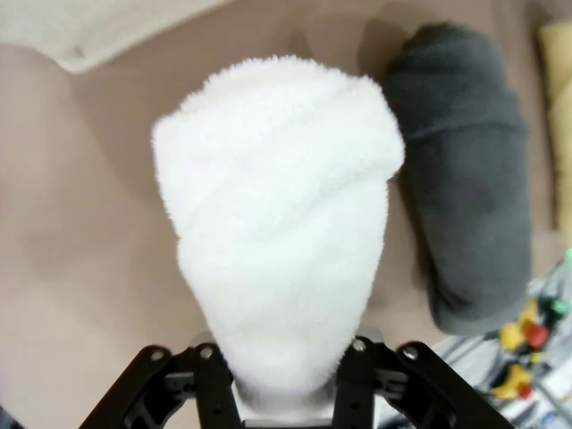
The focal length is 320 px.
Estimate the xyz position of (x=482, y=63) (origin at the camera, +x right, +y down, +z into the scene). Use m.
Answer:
(0.096, -0.076, 0.124)

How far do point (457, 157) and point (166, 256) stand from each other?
177mm

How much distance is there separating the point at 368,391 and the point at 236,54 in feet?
0.562

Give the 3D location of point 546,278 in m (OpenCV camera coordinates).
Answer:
(0.530, 0.118, 0.497)

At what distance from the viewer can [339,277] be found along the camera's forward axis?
0.291 feet

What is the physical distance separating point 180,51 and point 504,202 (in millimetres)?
195

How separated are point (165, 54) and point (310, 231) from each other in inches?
5.58

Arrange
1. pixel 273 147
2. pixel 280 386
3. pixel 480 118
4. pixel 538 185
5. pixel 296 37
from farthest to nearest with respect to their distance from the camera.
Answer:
pixel 538 185, pixel 296 37, pixel 480 118, pixel 280 386, pixel 273 147

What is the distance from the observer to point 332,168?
0.249 feet

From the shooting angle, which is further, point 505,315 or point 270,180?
point 505,315

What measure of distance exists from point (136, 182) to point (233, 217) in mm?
129

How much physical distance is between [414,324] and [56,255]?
0.934 ft

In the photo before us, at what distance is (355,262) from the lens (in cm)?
8.9

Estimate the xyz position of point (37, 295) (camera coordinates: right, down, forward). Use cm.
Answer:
(-18.8, 5.7, 18.9)

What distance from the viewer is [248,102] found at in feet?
0.248

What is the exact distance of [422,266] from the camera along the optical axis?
0.768 feet

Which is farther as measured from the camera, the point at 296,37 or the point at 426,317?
the point at 426,317

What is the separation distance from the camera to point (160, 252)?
19.5 centimetres

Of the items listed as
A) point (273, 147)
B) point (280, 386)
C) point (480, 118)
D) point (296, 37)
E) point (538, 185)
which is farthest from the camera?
point (538, 185)

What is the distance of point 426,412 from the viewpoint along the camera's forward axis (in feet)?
0.270

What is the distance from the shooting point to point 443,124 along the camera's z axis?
133mm

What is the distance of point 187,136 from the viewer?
77 mm

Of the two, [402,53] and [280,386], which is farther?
[402,53]
